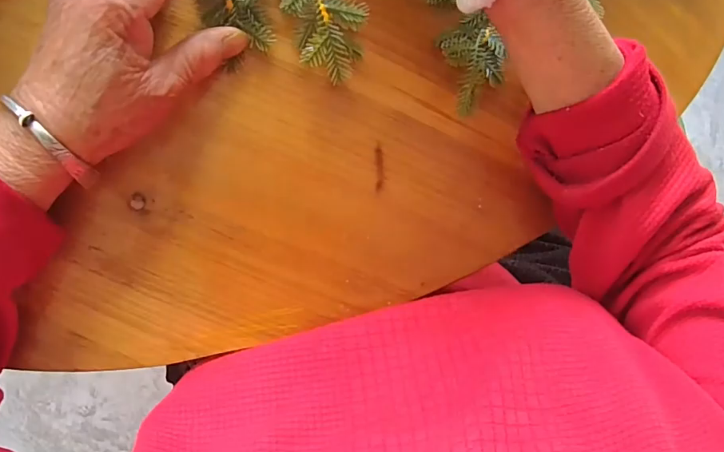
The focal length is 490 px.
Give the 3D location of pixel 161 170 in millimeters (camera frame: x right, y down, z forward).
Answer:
(-97, -27, 226)

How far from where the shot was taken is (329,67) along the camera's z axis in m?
0.230

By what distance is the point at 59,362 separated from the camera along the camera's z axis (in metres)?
0.218

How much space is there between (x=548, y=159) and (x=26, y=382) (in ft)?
3.639

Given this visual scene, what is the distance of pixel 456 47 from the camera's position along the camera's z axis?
0.237 metres

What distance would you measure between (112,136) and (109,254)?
7.2 cm

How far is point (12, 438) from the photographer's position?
85.4 centimetres

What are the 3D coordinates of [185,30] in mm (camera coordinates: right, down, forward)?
(-87, -100, 223)

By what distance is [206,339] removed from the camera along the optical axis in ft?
0.775

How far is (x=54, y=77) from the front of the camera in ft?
0.535

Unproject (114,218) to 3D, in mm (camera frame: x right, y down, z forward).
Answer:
(-122, -3, 223)

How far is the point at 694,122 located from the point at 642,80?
4.217 ft

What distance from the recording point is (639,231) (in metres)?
0.219

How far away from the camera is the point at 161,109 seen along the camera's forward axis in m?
0.195

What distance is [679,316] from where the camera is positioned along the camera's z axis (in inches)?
8.17
